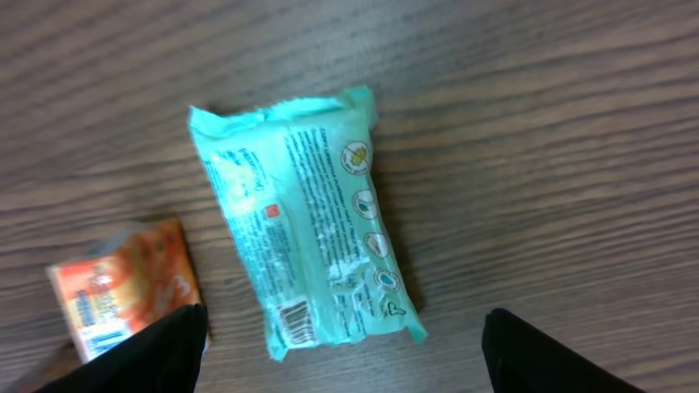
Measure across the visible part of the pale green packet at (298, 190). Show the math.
True size ~ 11.2 cm
Opposite edges: (279, 104), (334, 344)
Size in the image = sqrt((334 - 279)**2 + (344 - 104)**2) = 246 px
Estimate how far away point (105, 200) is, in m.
0.18
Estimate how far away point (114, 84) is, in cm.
16.4
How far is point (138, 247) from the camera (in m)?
0.15
